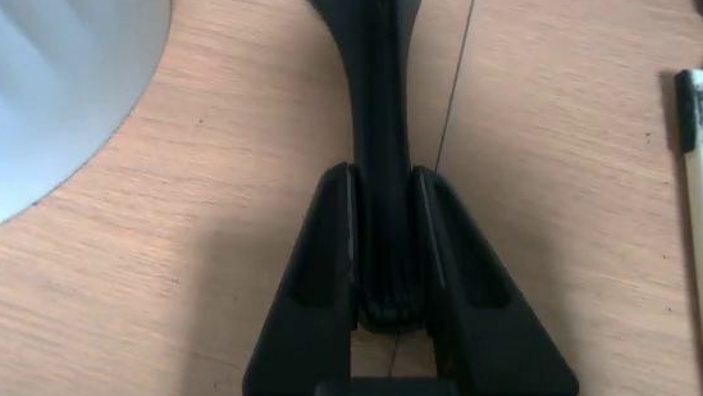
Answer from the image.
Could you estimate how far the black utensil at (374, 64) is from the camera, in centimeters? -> about 14 centimeters
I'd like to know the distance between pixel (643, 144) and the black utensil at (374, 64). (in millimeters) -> about 108 millimeters
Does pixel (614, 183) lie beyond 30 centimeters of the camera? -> nope
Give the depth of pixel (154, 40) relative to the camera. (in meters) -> about 0.16 meters
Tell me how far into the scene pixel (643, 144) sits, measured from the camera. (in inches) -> about 6 inches
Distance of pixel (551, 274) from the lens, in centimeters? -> about 14 centimeters
